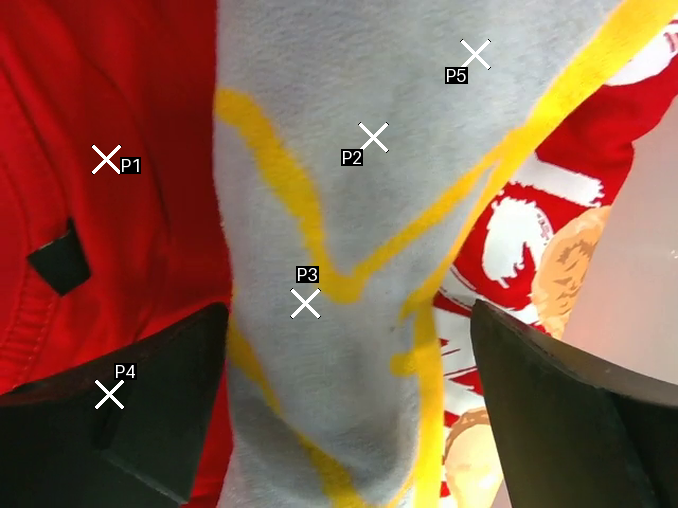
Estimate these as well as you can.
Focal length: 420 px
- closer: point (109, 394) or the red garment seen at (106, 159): point (109, 394)
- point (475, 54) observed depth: 8cm
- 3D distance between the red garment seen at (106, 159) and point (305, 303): 7cm
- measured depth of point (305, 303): 10cm
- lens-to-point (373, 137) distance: 8cm
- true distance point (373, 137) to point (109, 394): 7cm
